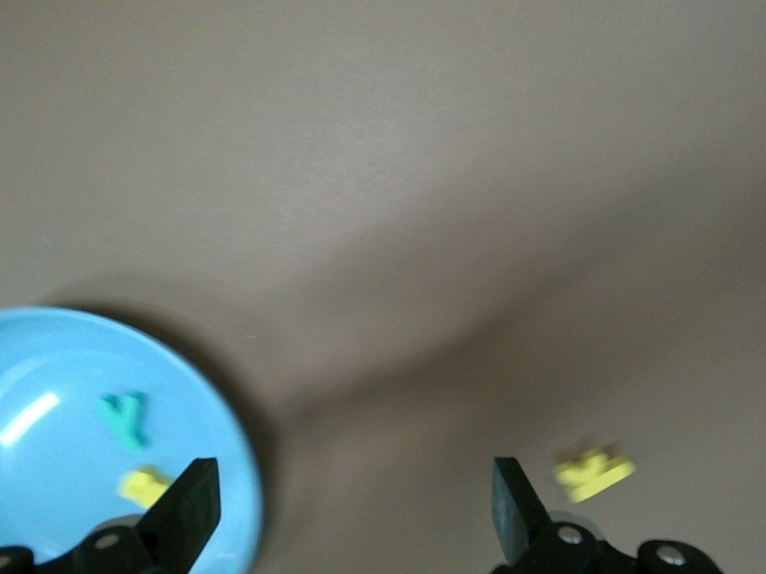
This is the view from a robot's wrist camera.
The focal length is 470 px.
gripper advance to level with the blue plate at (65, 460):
89 mm
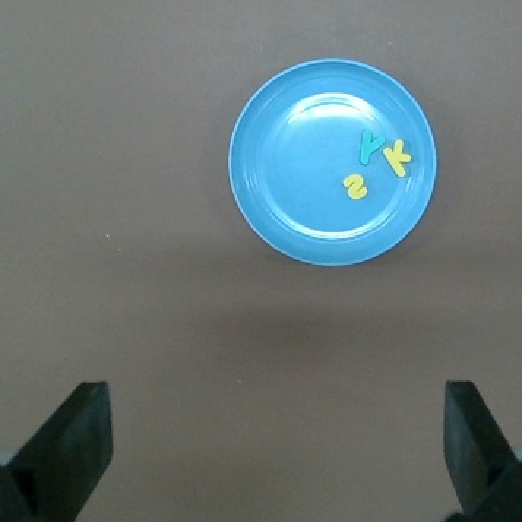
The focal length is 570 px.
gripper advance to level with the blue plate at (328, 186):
398 mm
